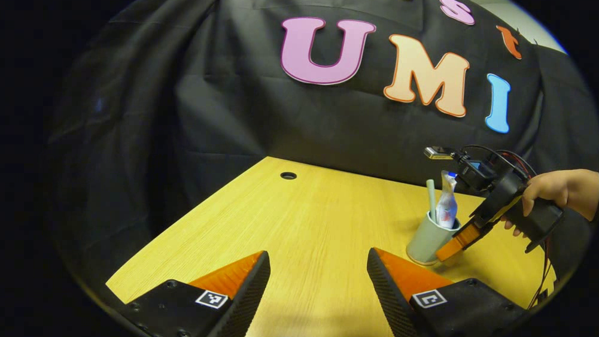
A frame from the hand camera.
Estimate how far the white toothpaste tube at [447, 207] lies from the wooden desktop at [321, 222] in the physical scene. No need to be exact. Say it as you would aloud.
twenty-seven centimetres
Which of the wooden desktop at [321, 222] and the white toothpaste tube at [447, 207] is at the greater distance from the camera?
the wooden desktop
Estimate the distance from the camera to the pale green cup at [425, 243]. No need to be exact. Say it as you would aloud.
twenty-seven centimetres
